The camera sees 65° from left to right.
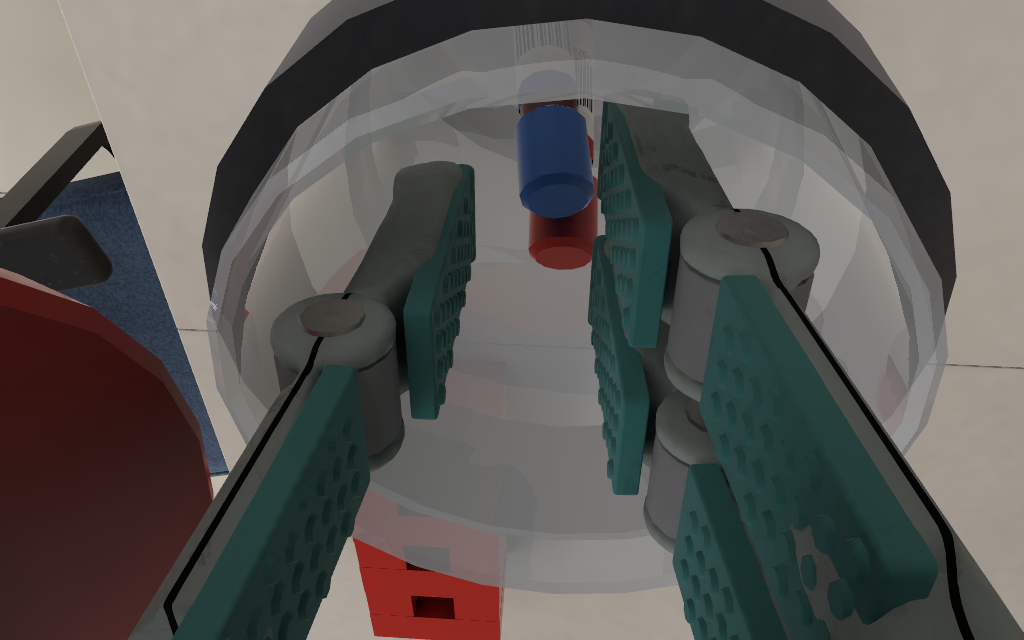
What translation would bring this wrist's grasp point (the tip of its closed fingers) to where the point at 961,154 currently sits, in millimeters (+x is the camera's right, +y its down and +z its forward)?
(140, -43, 130)

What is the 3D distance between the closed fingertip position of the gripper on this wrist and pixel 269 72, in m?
0.165

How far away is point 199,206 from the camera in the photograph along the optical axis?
293mm

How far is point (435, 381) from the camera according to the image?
0.351 feet

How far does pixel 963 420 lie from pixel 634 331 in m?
0.298

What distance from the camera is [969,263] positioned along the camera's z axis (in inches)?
11.31

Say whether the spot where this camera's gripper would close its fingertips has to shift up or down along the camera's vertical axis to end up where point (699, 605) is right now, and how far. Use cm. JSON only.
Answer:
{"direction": "down", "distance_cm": 4.3}

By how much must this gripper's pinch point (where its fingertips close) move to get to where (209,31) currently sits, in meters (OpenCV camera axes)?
(-0.096, -0.079, 0.119)

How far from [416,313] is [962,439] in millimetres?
325

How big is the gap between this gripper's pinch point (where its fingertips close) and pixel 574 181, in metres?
0.037

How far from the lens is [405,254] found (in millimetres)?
111

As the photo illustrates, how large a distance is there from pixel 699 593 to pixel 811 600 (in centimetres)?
3.3

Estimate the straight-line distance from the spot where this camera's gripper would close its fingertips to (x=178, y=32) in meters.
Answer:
0.178

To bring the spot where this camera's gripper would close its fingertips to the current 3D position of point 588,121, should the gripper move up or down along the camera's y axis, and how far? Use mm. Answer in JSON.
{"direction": "up", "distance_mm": 36}

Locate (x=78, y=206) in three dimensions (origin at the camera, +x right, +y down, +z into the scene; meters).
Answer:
(-0.454, -0.119, 0.850)

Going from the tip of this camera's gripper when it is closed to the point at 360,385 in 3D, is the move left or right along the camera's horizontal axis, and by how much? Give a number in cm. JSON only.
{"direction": "left", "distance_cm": 2.1}

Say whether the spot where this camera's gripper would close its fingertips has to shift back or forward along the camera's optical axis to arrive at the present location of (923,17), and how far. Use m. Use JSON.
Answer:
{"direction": "forward", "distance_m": 0.102}

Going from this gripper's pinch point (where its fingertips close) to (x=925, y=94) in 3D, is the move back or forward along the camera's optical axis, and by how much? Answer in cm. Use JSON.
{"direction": "forward", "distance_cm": 11.7}

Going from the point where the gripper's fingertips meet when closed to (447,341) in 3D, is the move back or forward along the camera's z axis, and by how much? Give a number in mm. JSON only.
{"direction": "back", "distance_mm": 18}

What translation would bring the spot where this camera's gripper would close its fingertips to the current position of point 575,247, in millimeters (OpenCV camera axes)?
(10, -6, 44)
